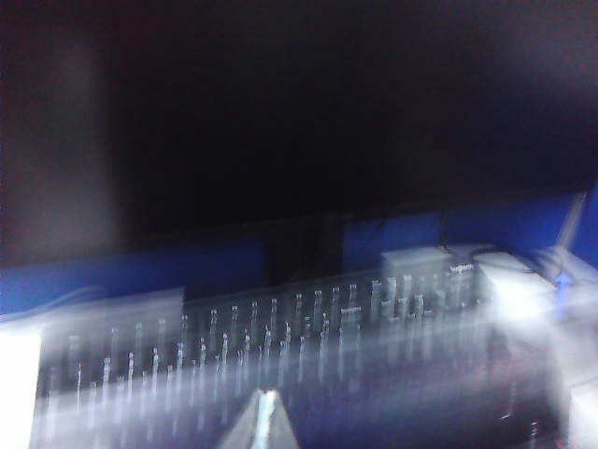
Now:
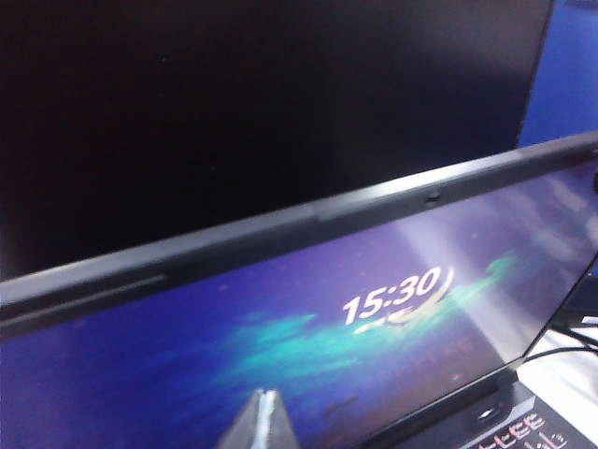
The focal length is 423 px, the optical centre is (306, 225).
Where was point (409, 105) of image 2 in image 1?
[495, 158]
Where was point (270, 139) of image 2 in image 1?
[365, 176]
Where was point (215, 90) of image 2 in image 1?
[328, 131]
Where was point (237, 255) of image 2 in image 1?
moved
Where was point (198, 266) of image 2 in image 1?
moved
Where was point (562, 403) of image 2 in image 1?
out of view
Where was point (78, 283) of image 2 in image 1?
moved
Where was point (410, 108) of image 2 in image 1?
[496, 160]
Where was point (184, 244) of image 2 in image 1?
moved
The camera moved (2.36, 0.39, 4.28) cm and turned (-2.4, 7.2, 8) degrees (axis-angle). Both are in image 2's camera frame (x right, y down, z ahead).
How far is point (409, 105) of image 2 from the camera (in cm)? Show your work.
Same point in image 1: (495, 158)
Lens distortion: small
Without the rotation = (495, 158) rotated by (2.4, -7.2, -8) degrees = (424, 122)
Parallax in y = 122 - 105 = 17 px
Pixels from centre = 122 - 225 = -103 px
Depth = (focal length * move down - pixels from centre * move ahead) / parallax = (423 * 0.39 - (-103) * 4.28) / 17 = (164.97 - (-440.84)) / 17 = 605.81 / 17 = 35.6 cm
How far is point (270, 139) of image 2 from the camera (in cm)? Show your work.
Same point in image 1: (365, 176)
Lens distortion: small
Without the rotation = (365, 176) rotated by (2.4, -7.2, -8) degrees = (303, 154)
Parallax in x = 303 - 270 = 33 px
Pixels from centre = 303 - 306 = -3 px
Depth = (focal length * move right - pixels from centre * move ahead) / parallax = (423 * 2.36 - (-3) * 4.28) / 33 = (998.28 - (-12.84)) / 33 = 1011.12 / 33 = 30.6 cm
